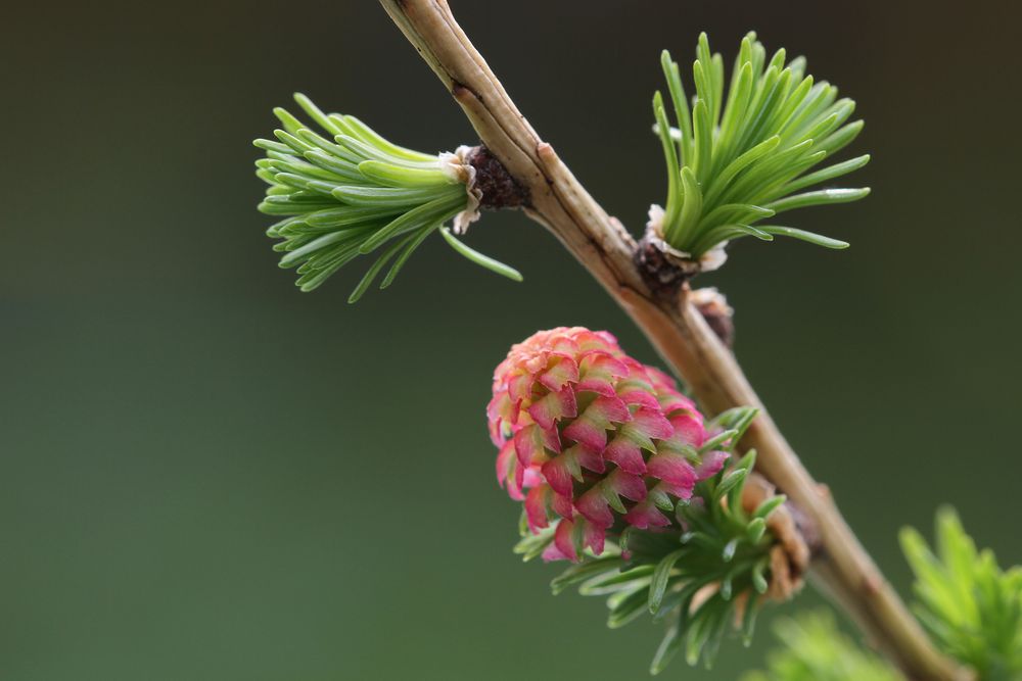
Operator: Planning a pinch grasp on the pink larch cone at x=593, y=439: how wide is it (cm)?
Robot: Around 1.1 cm across.
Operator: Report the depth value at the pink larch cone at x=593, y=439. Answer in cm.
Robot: 7.7 cm from the camera.
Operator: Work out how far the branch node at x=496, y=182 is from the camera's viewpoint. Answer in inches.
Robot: Its depth is about 3.2 in.
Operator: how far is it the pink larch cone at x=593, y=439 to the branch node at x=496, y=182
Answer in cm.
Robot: approx 1.6 cm
